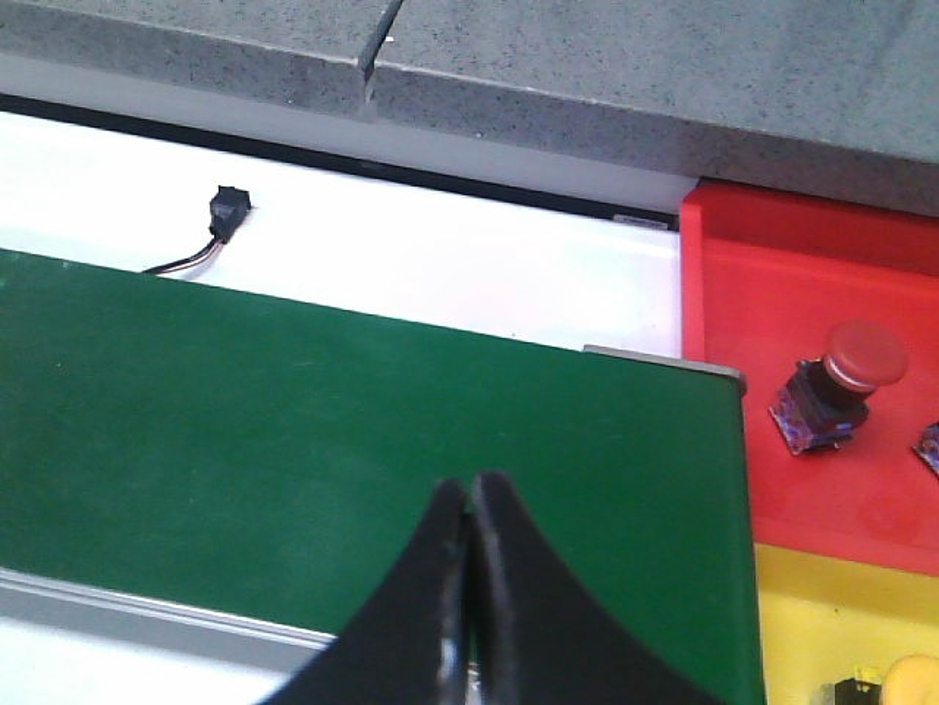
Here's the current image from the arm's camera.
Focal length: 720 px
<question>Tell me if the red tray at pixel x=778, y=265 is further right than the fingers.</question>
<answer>Yes</answer>
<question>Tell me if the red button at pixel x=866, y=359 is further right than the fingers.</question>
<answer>Yes</answer>
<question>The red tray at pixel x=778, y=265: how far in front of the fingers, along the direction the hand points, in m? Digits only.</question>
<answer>0.360</answer>
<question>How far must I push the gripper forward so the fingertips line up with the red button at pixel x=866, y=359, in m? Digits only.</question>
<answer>0.212</answer>
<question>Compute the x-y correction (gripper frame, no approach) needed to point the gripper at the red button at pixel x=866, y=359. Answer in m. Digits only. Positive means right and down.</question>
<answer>(0.186, 0.058)</answer>
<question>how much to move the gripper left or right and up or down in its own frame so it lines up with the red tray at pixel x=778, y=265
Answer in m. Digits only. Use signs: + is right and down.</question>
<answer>(0.205, 0.052)</answer>
